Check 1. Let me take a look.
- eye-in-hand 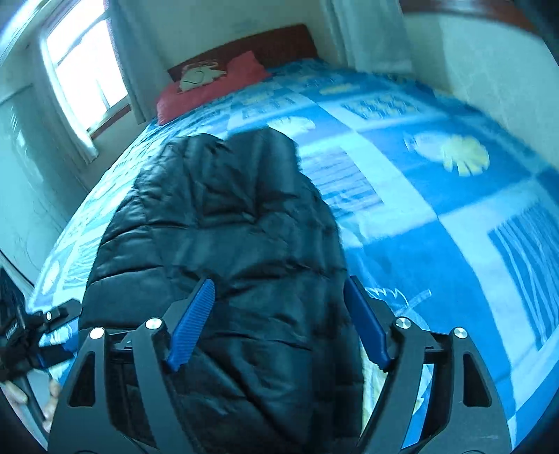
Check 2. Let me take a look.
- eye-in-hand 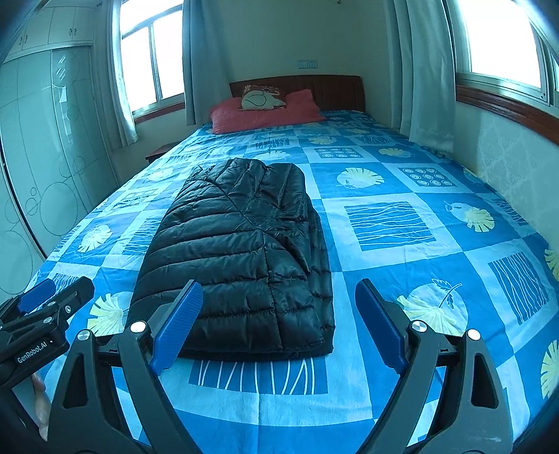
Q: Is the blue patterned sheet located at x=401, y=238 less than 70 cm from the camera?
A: Yes
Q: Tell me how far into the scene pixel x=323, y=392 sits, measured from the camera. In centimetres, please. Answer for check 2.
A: 17.2
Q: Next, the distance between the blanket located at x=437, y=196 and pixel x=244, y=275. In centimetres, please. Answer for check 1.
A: 21.3
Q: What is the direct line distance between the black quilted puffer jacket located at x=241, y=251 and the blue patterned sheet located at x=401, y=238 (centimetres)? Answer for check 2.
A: 28.7
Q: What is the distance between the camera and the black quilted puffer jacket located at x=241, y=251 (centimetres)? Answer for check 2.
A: 22.3
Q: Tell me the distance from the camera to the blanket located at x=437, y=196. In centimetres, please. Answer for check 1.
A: 19.0
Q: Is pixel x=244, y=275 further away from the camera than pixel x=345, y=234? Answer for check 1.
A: No
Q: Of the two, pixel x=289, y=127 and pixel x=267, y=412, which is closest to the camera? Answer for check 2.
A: pixel x=267, y=412
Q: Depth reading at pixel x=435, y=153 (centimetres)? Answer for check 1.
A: 23.3
